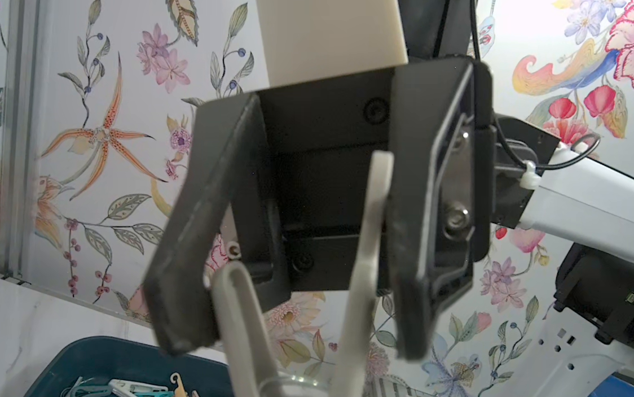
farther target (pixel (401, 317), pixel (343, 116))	pixel (343, 116)
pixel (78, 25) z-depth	0.62 m
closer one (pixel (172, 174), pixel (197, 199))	pixel (197, 199)
